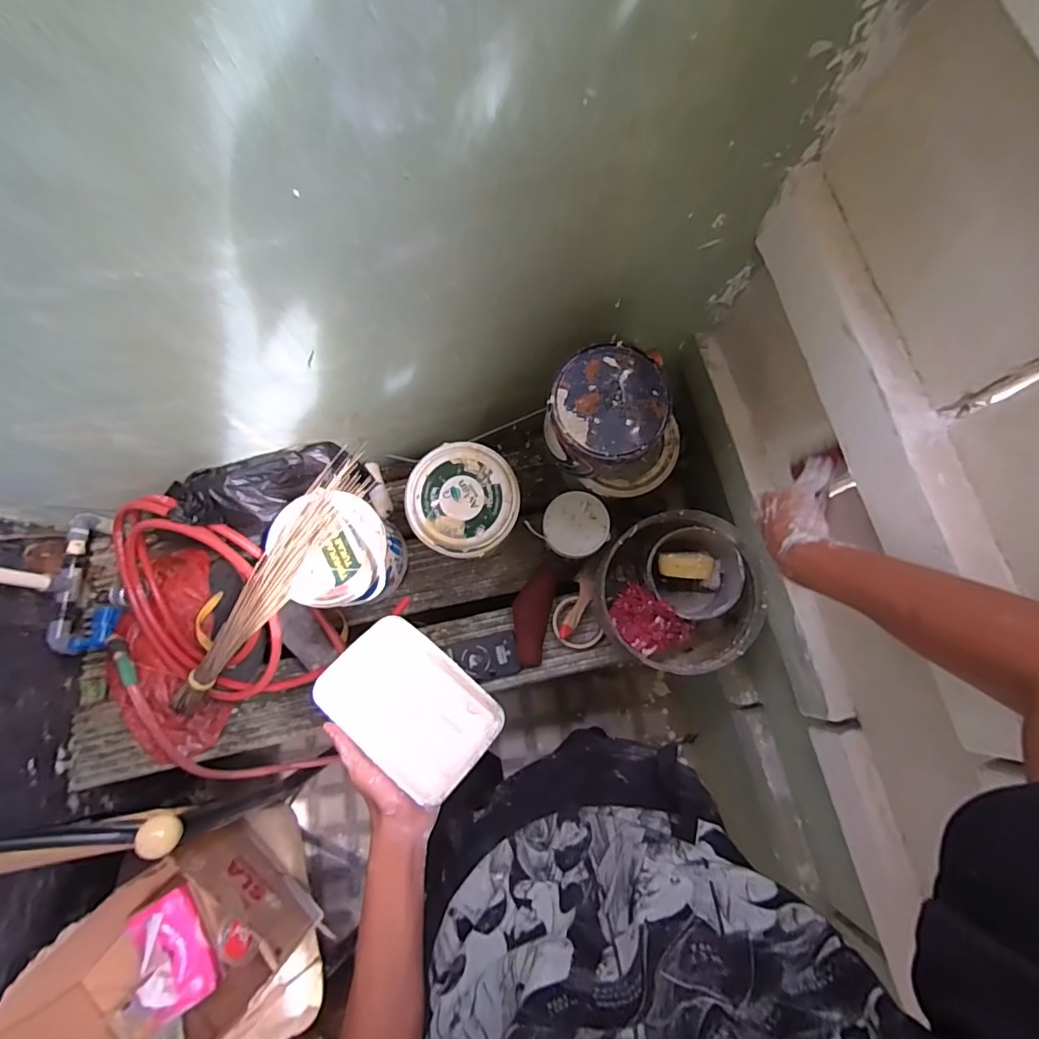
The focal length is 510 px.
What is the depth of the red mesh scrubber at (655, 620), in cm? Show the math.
Edges: (617, 593), (682, 645)
Actual size: about 13.4 cm
Apparent size = sqrt((682 - 617)^2 + (645 - 593)^2) = 83 px
Distance from the camera = focal length * actual size / apparent size = 510 * 13.4 / 83 = 82.3 cm
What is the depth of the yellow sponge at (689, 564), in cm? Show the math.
Edges: (657, 563), (715, 567)
Actual size: about 9.2 cm
Apparent size = sqrt((715 - 657)^2 + (567 - 563)^2) = 58 px
Distance from the camera = focal length * actual size / apparent size = 510 * 9.2 / 58 = 80.9 cm
